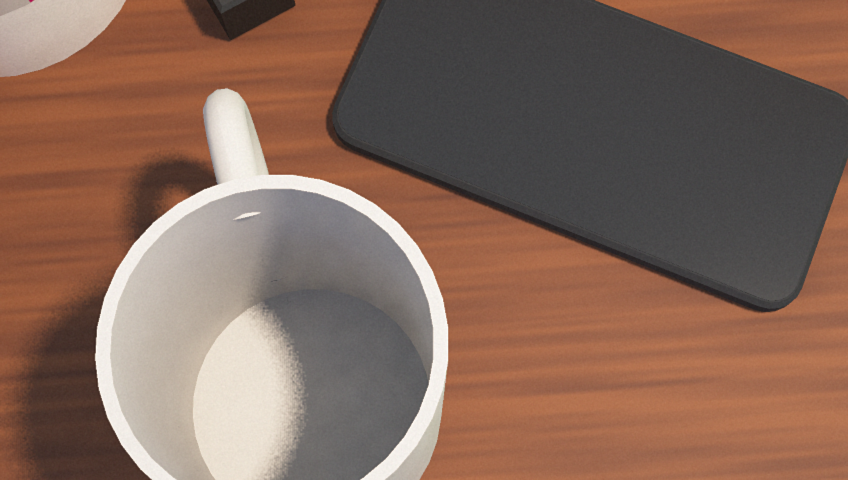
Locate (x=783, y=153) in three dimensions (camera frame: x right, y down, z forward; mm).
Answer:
(105, -25, 390)

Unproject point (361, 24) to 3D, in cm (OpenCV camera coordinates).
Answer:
(-1.9, -6.6, 40.9)

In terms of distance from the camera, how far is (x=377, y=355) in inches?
14.94

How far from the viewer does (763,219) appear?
0.385 metres

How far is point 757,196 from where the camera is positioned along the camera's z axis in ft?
1.269

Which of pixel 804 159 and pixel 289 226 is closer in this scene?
pixel 289 226

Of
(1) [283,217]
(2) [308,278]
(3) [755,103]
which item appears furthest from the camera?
(3) [755,103]

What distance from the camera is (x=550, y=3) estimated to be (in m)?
0.402

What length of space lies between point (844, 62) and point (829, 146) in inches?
1.26

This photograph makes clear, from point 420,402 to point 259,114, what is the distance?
100mm

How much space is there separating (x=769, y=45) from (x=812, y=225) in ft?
0.197

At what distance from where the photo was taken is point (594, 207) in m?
0.386

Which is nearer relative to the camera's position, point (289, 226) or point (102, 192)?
point (289, 226)

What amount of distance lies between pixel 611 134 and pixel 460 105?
45mm

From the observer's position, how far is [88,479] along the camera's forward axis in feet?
1.229

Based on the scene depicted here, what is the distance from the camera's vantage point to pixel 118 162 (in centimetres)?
39.8

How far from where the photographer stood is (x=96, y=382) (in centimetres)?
38.1
